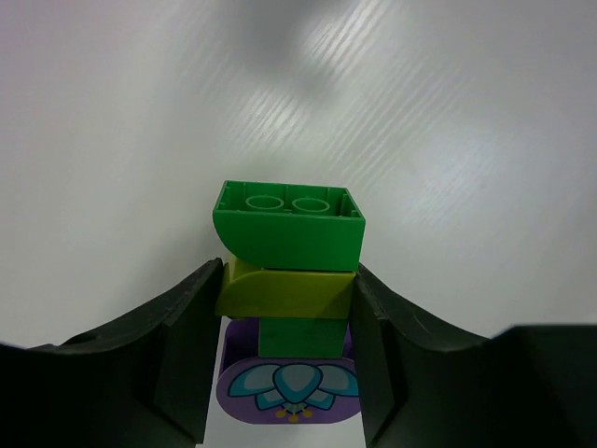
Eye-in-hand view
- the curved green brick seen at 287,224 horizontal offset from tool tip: 2 millimeters to the right.
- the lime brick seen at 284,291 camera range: 125 millimeters.
